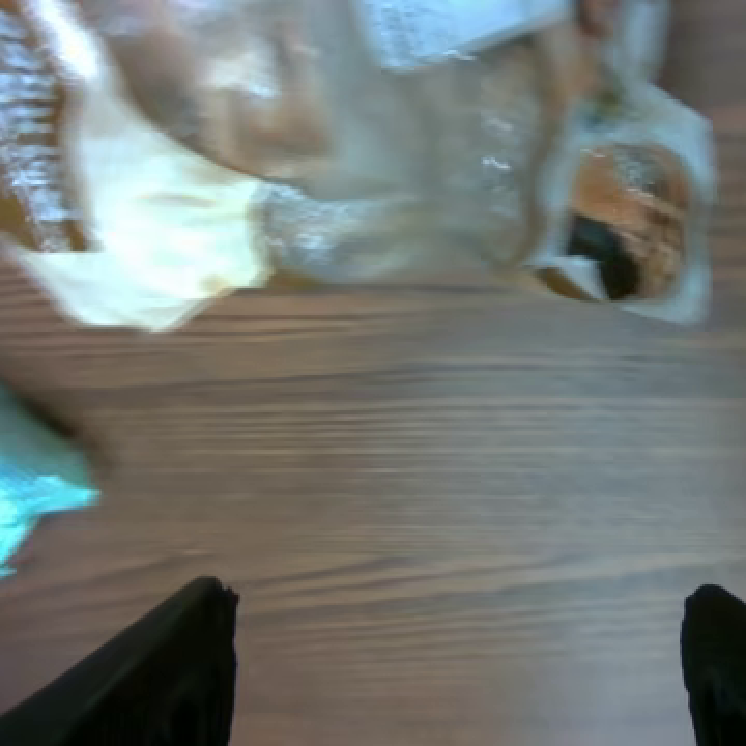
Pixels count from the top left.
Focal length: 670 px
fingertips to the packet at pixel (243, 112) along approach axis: 10.9cm
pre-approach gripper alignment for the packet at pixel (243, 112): left 5.9cm, then up 6.0cm
